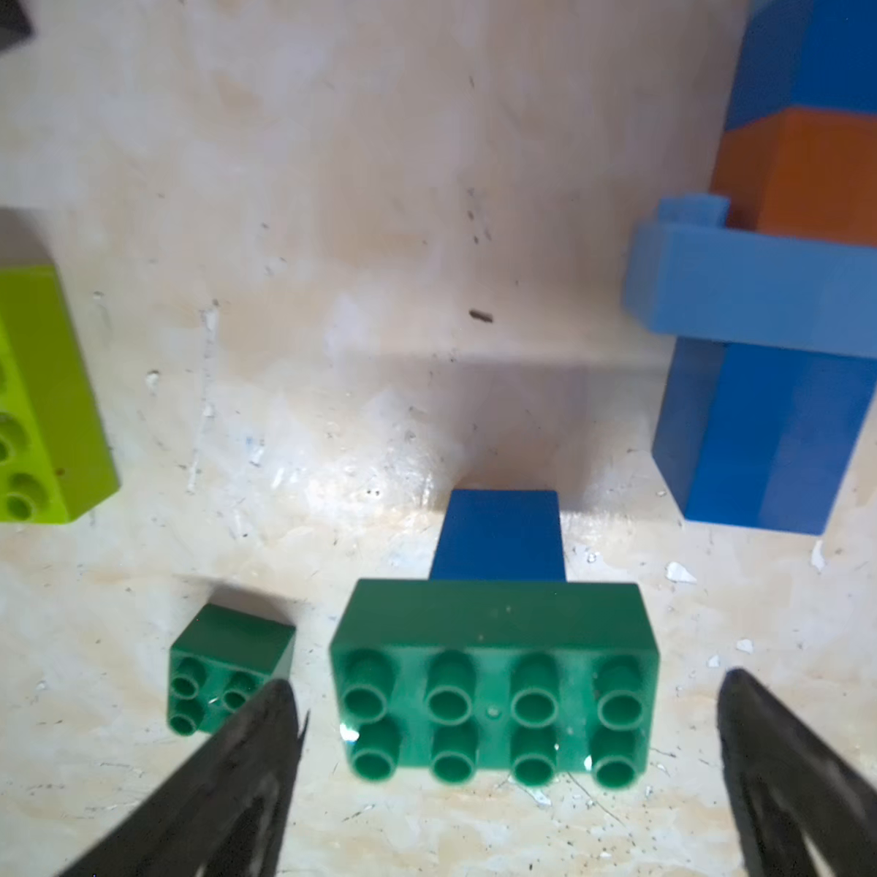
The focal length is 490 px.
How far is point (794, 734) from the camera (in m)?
0.077
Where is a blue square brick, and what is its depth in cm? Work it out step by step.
Pixel: (497, 531)
Endpoints: (440, 534), (561, 536)
Apparent span = √((561 - 440)² + (536 - 534)²) = 121 px
Actual span ≈ 3.2 cm
Distance from the camera = focal length · actual span / apparent span = 490 · 3.2 / 121 = 13.0 cm
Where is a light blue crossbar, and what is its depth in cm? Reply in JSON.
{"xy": [815, 312], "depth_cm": 9.4}
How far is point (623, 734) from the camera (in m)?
0.096
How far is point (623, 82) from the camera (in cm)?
11.1
